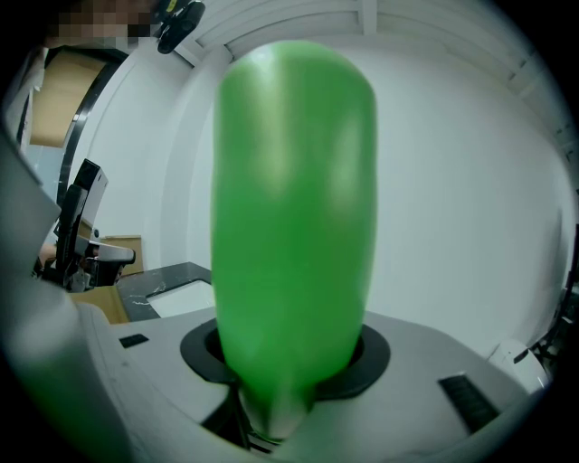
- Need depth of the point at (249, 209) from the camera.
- roughly 42 mm
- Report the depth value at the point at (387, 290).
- roughly 435 mm
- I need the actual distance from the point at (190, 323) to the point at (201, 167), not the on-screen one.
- roughly 864 mm
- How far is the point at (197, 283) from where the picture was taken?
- roughly 590 mm
